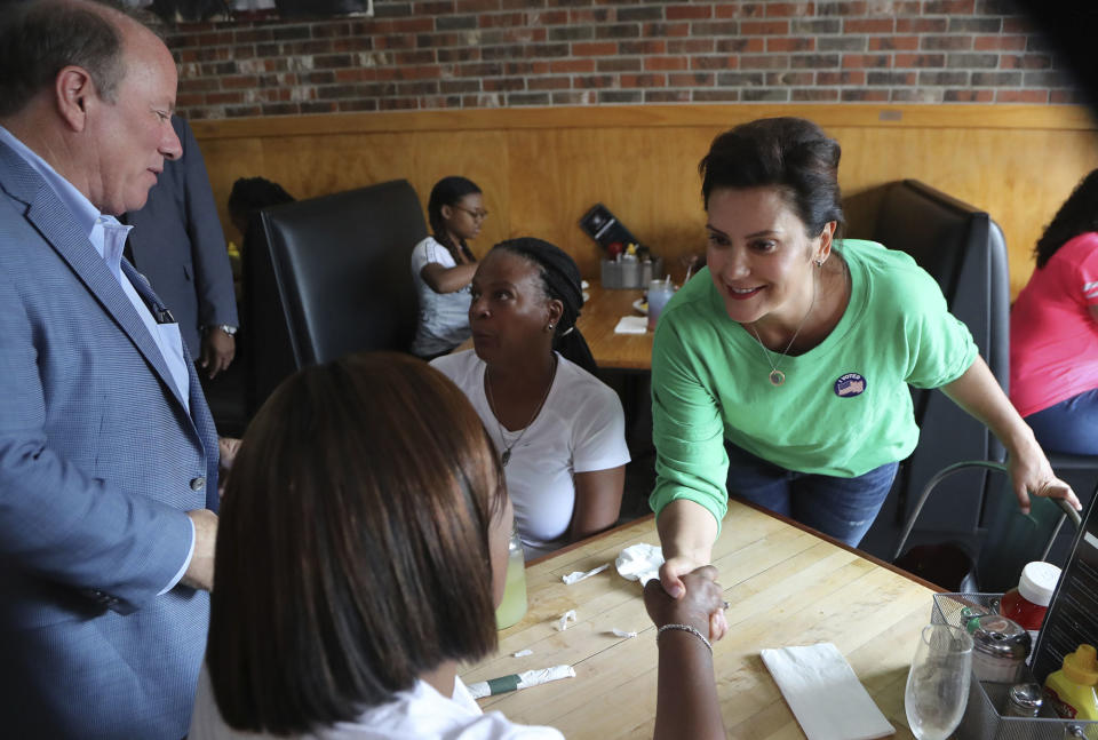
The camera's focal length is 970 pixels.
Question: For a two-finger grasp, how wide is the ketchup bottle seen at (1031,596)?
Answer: 0.05 meters

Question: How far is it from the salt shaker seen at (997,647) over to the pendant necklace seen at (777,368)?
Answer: 0.61 meters

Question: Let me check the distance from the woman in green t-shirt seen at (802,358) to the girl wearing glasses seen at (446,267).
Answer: 1.79 meters

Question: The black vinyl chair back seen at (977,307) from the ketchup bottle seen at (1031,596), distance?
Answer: 1.32 meters

